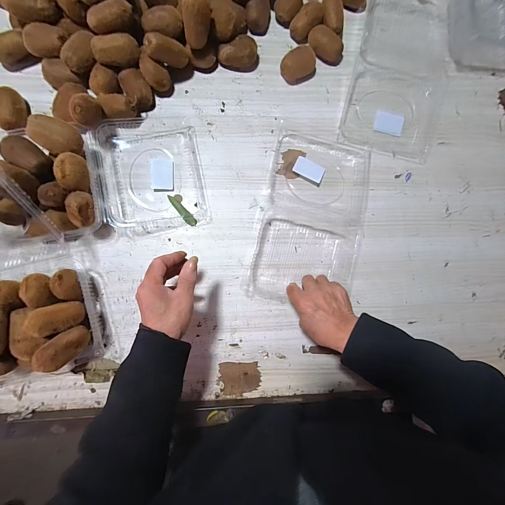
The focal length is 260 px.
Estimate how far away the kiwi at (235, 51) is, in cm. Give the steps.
Endpoints: (217, 55), (258, 56)
Actual span: about 8.2 cm
Apparent span = sqrt((258 - 217)^2 + (56 - 55)^2) = 41 px
Depth = focal length * actual span / apparent span = 260 * 8.2 / 41 = 52.0 cm
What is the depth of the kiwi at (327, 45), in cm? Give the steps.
Endpoints: (309, 32), (342, 58)
Actual span: about 8.6 cm
Apparent span = sqrt((342 - 309)^2 + (58 - 32)^2) = 42 px
Depth = focal length * actual span / apparent span = 260 * 8.6 / 42 = 53.2 cm
